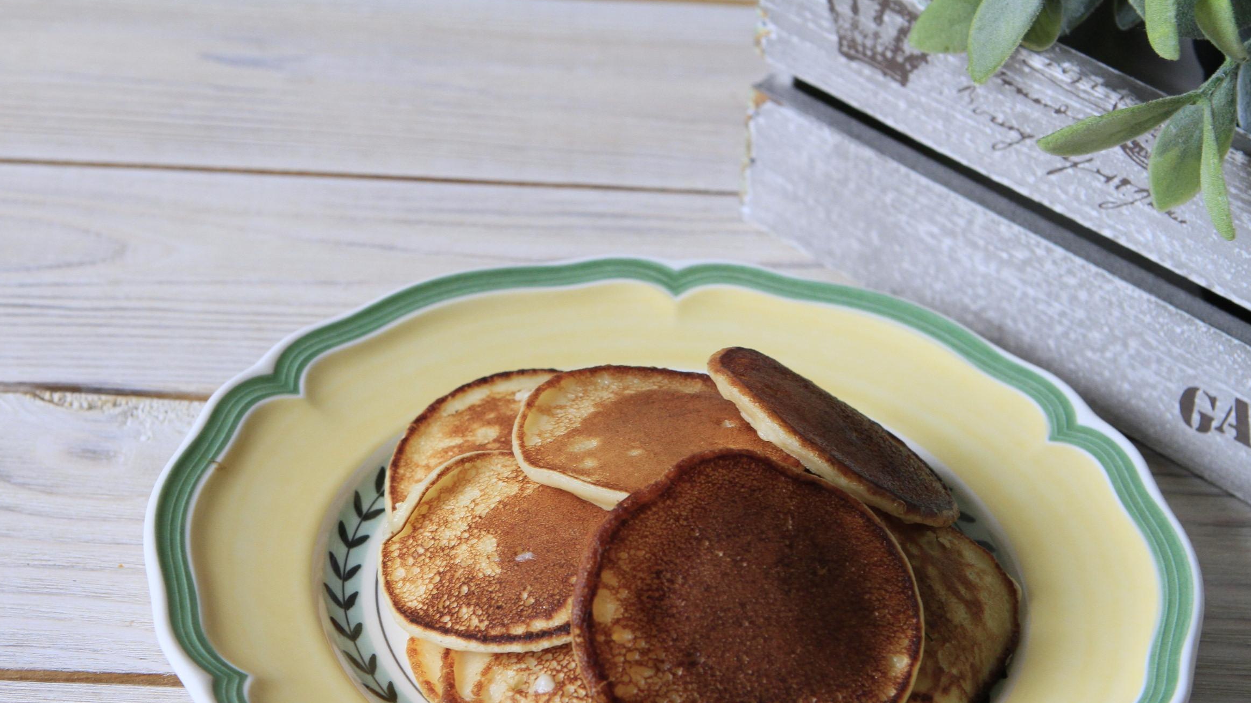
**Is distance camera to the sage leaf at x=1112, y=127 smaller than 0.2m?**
no

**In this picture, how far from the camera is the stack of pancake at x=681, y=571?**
approx. 46.2cm

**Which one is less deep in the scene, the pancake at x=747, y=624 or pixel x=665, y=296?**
the pancake at x=747, y=624

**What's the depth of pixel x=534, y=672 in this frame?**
approx. 47.9cm

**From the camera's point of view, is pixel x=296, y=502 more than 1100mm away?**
no

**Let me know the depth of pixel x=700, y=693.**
approx. 44.8cm

